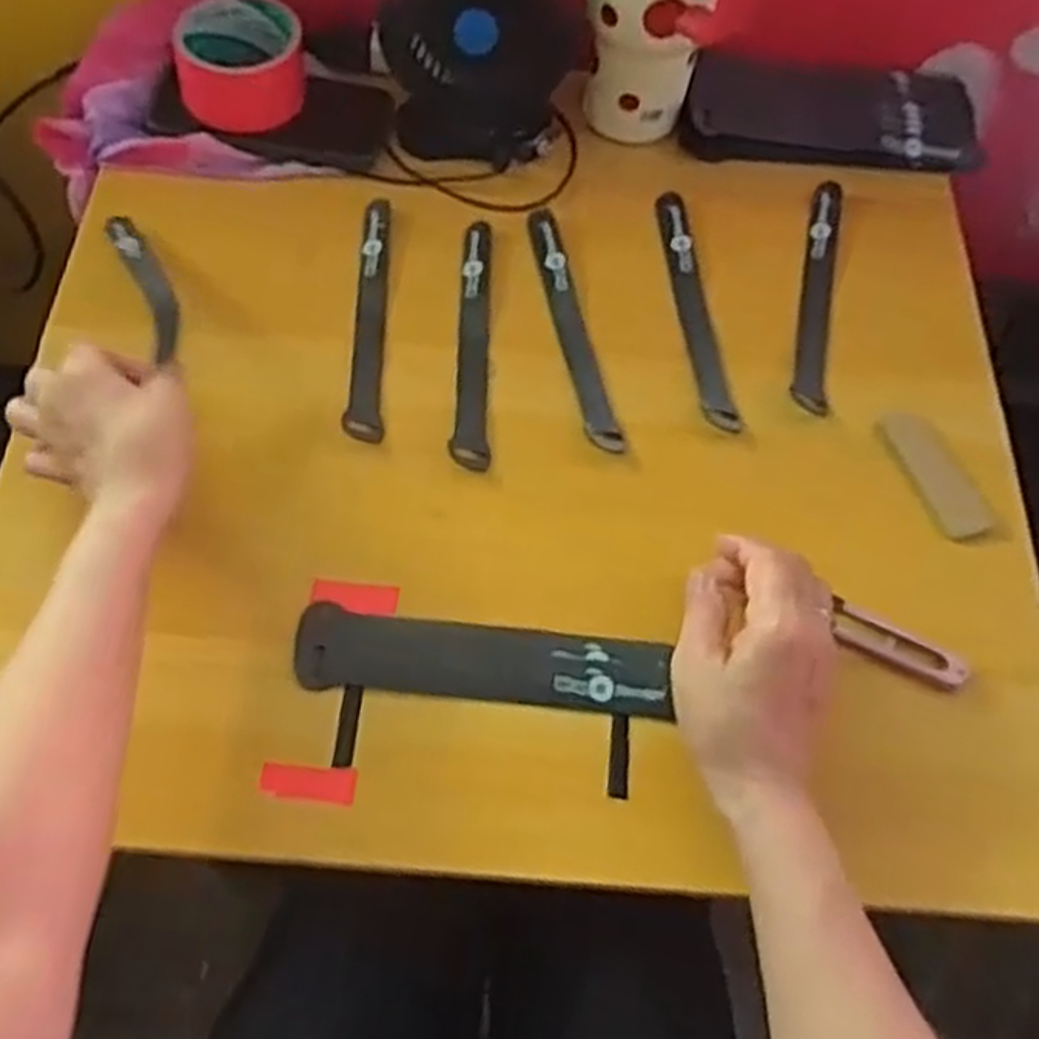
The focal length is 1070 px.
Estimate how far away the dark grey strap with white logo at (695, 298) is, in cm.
68.8
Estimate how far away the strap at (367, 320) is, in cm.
68.6
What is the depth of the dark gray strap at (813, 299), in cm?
69.6
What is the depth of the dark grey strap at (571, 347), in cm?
67.9
